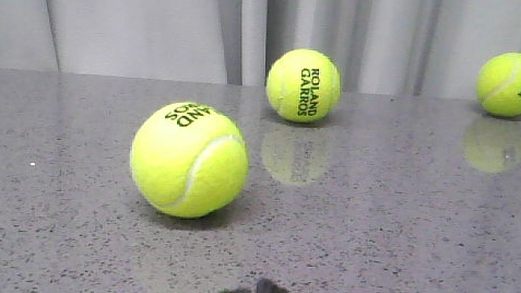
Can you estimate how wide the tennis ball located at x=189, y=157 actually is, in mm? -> approximately 66 mm
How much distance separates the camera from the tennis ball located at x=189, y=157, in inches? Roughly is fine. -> approximately 11 in
